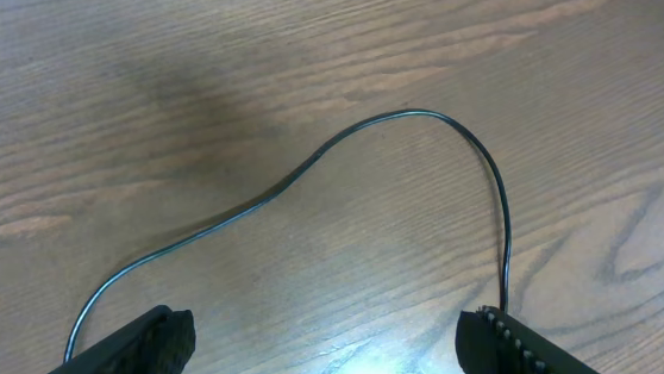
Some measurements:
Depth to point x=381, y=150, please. About 33.6 centimetres.
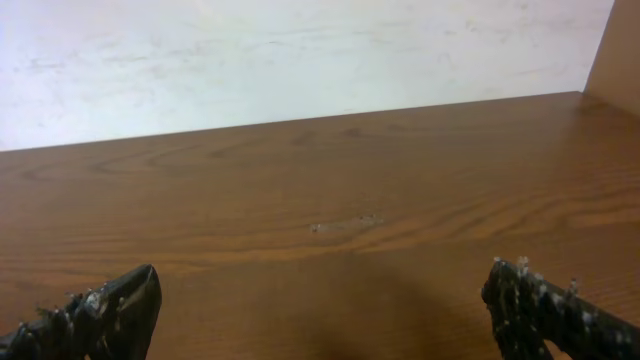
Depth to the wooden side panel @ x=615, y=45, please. About 55.4 centimetres.
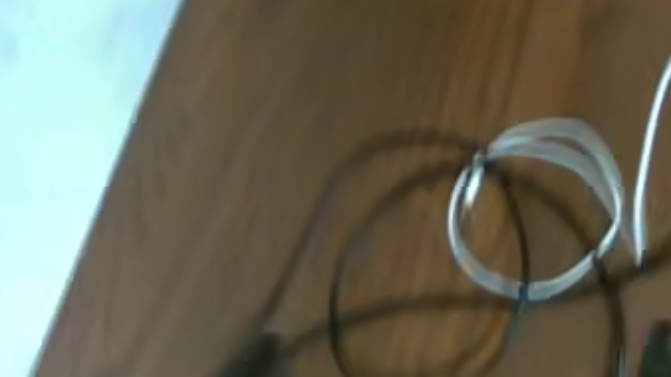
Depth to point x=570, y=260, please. About 35.1 centimetres.
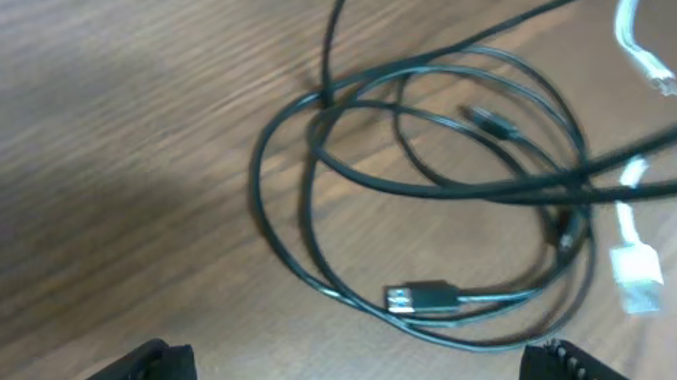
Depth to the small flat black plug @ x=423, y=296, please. About 25.8 centimetres.
